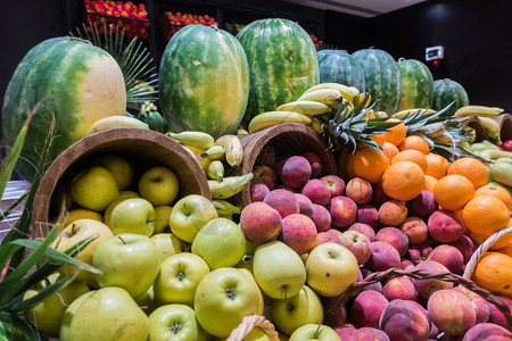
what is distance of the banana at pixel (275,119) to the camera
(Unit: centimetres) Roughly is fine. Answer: Around 98 cm
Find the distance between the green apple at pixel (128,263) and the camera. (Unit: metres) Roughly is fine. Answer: Around 0.60 m
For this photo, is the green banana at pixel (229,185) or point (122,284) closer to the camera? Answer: Point (122,284)
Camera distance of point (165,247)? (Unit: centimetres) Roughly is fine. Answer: Around 73 cm
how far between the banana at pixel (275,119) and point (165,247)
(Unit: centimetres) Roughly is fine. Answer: Around 39 cm
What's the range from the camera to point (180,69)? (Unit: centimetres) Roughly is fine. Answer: Around 100 cm
